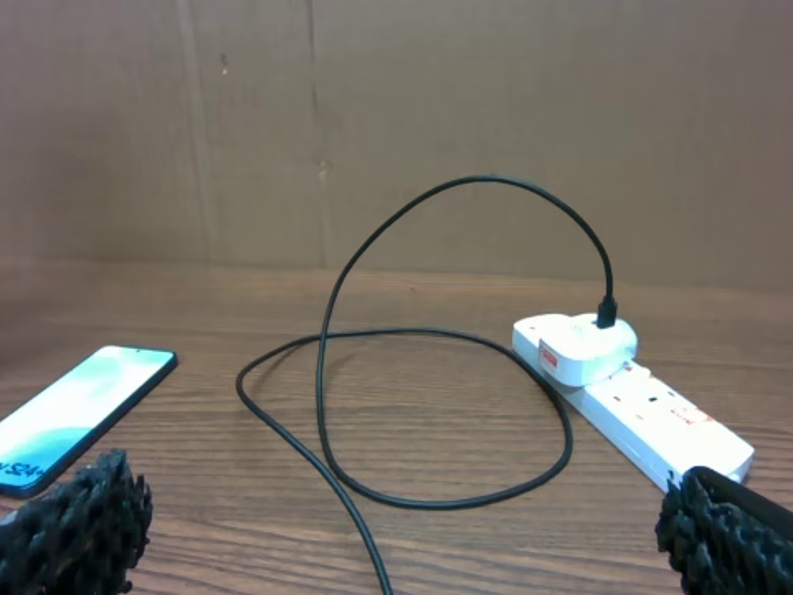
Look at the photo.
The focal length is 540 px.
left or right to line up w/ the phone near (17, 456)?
Left

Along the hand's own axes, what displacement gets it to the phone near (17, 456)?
264 mm to the left; 170 mm down; 198 mm forward

